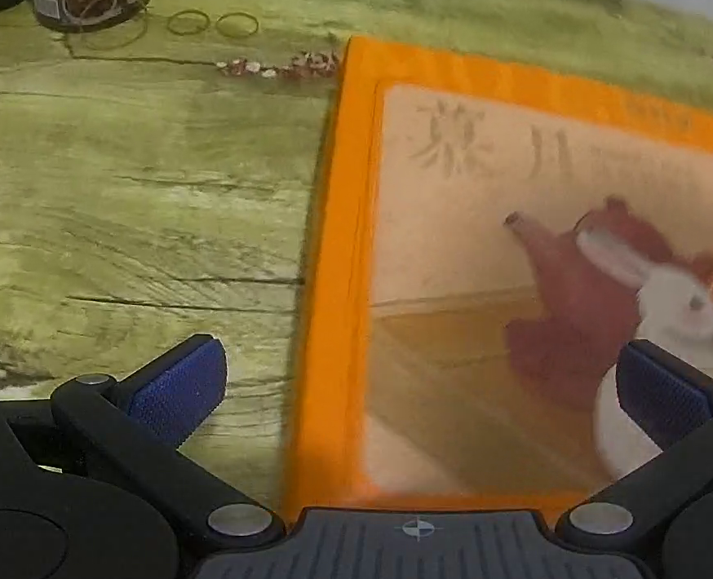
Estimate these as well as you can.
(1) Given pixel (251, 471) and pixel (190, 503), return the one farther from the camera.
1) pixel (190, 503) 2) pixel (251, 471)
Solution: 2
(2) Of pixel (324, 206) and pixel (9, 421), which sits deeper in the scene?
1) pixel (9, 421) 2) pixel (324, 206)
Solution: 2
(3) How far is pixel (688, 443) from where the picture was taken?
1) 3.8 centimeters 2) 7.4 centimeters
Solution: 2
